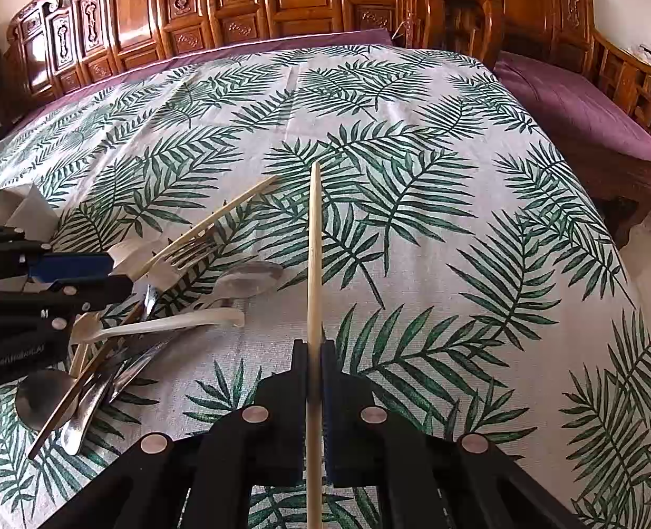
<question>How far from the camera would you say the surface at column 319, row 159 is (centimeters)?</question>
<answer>Roughly 26.4 cm from the viewpoint.</answer>
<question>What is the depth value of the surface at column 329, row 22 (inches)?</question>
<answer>That's 35.7 in.</answer>
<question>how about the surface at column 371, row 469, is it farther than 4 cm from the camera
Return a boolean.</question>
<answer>True</answer>
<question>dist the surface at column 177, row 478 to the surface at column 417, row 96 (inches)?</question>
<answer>That's roughly 15.9 in.</answer>
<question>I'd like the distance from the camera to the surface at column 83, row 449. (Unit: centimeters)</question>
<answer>About 12.9 cm from the camera.</answer>
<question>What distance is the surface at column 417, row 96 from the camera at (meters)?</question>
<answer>0.340 m or so.</answer>
